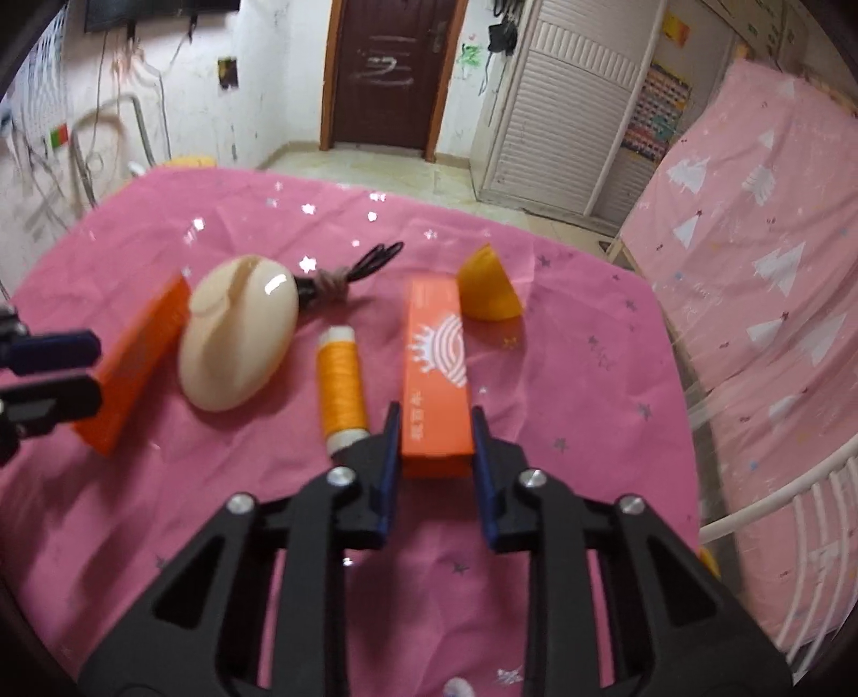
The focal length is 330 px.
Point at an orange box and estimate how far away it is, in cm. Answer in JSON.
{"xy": [436, 405], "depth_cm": 11.2}
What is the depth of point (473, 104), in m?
1.917
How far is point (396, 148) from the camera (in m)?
2.233
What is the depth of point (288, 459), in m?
0.113
